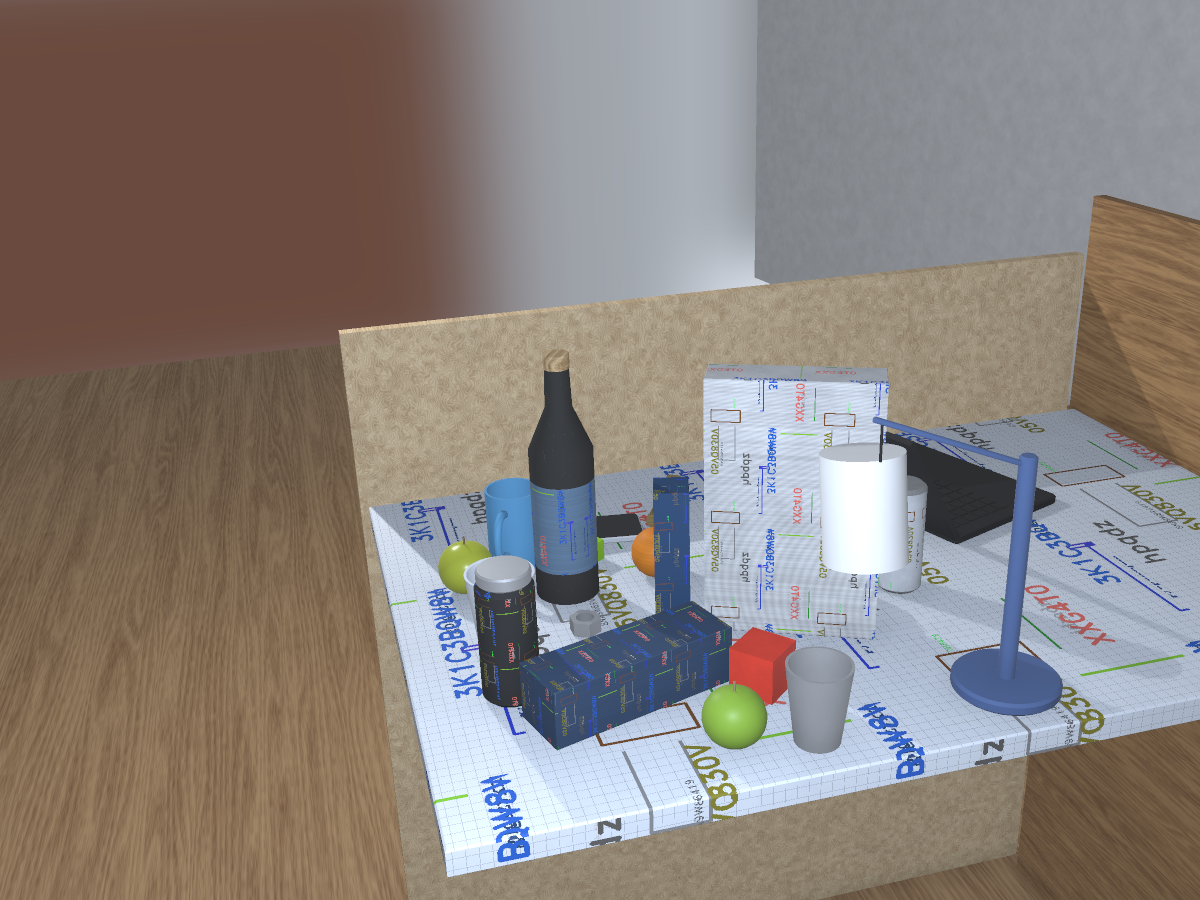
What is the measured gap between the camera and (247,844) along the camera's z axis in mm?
2503

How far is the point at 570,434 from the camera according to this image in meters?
1.39

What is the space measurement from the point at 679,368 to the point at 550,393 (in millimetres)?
489

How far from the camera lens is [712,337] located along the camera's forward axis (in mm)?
1829

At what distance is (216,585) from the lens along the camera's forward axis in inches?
139.88

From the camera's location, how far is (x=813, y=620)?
1.36 metres

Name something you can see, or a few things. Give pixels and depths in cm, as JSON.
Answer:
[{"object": "box", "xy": [624, 673], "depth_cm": 120.7}, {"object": "bottle", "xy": [562, 493], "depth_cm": 140.0}]

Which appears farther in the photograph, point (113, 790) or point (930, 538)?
point (113, 790)

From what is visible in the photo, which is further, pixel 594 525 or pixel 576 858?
pixel 576 858

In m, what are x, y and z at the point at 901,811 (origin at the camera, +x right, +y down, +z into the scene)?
(0.560, 0.671, 2.275)

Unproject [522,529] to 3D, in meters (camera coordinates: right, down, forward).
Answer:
(-0.096, 0.098, 1.515)

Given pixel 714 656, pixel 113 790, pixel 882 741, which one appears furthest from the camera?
pixel 113 790

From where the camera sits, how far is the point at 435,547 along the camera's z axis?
63.38 inches

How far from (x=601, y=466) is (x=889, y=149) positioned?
3.94 metres

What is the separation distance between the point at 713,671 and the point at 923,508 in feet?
1.09

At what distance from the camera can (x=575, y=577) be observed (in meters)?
1.44

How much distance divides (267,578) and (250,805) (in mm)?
1061

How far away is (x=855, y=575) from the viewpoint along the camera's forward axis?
4.370 feet
